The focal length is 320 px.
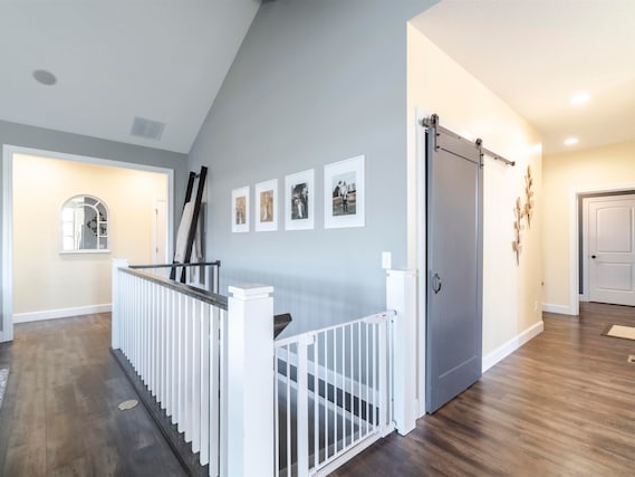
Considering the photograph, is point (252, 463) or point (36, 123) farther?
point (36, 123)

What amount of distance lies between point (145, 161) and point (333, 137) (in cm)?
364

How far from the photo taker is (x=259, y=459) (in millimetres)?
1287

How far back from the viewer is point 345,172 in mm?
2569

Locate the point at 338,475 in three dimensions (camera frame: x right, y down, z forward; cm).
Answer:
(11, 125, 166)

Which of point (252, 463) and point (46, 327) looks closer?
point (252, 463)

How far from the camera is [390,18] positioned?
7.40 feet

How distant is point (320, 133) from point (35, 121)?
154 inches

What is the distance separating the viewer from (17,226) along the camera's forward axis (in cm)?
485

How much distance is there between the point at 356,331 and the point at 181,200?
13.3 feet

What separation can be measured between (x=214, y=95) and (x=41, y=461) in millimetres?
4318

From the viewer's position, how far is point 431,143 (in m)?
2.24

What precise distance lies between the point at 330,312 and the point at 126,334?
2.07 meters

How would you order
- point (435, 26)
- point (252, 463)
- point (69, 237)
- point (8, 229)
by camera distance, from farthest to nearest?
point (69, 237) → point (8, 229) → point (435, 26) → point (252, 463)

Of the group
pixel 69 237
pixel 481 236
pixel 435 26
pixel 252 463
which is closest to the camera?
pixel 252 463

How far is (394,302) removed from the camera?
2019 mm

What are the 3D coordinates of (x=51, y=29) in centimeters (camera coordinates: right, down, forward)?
(-275, -216, 331)

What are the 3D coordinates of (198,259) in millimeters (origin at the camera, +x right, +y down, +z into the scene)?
(-1860, 332, 4963)

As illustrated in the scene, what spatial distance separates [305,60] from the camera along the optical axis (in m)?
3.04

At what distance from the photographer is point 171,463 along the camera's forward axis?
1770 mm

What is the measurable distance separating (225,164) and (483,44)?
321 cm

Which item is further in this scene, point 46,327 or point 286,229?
point 46,327

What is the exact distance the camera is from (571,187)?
5.12 meters
